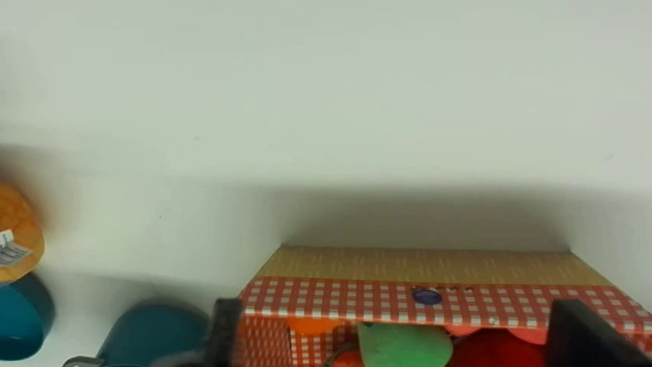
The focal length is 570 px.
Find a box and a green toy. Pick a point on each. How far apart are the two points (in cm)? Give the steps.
Box: pixel (461, 290), depth ≈ 36.9 cm
Green toy: pixel (406, 350), depth ≈ 40.2 cm
Gap across the image ≈ 5.3 cm
Depth gap = 40.2 − 36.9 = 3.3 cm
Distance = √(gap across the image² + depth gap²) = √(5.3² + 3.3²) = 6.2 cm
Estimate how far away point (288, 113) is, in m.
0.382
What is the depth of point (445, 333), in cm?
41.4
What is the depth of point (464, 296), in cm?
36.1
